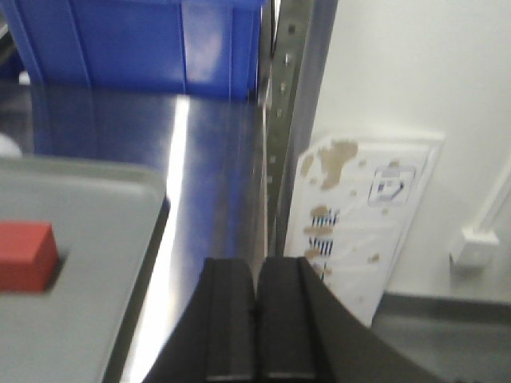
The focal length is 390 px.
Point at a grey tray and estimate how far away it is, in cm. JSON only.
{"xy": [57, 333], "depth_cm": 26.2}
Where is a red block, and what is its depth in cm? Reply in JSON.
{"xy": [29, 255], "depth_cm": 26.5}
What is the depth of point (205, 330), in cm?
8.1
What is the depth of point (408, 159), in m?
0.867
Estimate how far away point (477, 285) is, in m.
1.119
